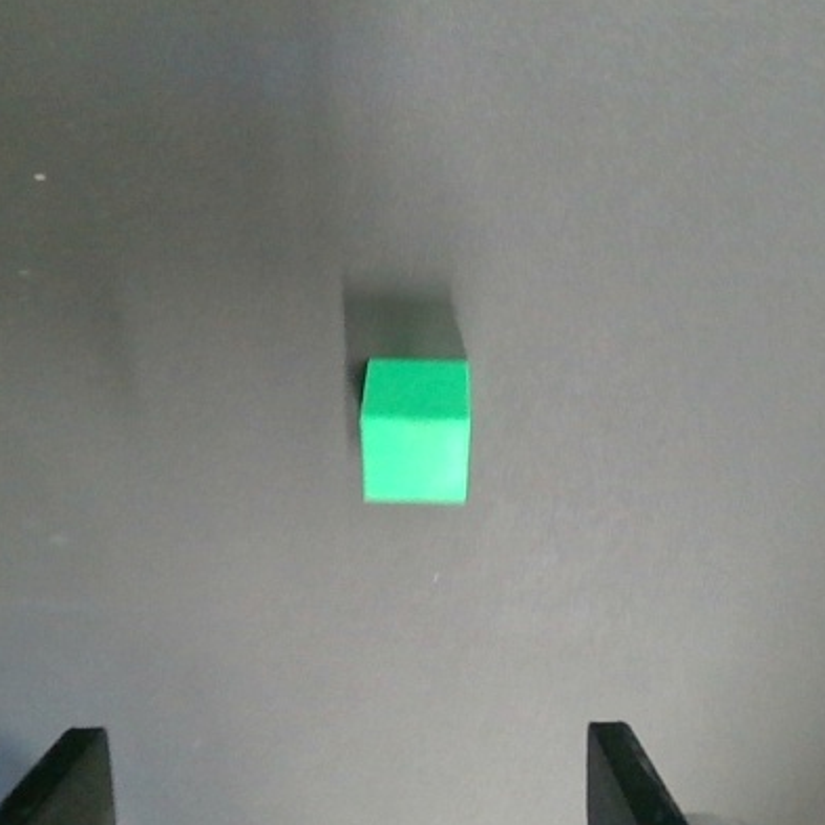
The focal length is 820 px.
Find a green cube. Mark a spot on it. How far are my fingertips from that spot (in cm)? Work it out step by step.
Where the fingertips would meet: pixel (352, 778), depth ≈ 16.4 cm
Green cube: pixel (418, 399), depth ≈ 26.3 cm
Forward = object depth - fingertip depth = 26.3 - 16.4 = 9.9 cm
Right of the fingertips ≈ 1.5 cm
Down from the fingertips ≈ -8.5 cm
Straight-line distance = √(forward² + right² + down²) = √(9.9² + 1.5² + (-8.5)²) = 13.1 cm
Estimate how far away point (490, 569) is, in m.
0.343
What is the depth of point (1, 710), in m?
0.426
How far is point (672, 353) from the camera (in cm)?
27.2
